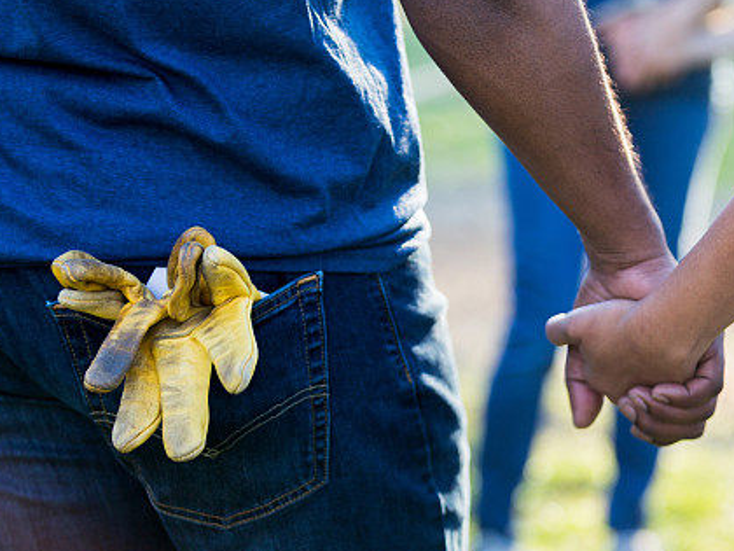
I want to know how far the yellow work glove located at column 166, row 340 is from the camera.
142.3 centimeters
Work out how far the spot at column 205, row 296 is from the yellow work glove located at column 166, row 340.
4.0 centimeters
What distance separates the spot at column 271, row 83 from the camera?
141.8 centimeters
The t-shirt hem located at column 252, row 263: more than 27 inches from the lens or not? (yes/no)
yes
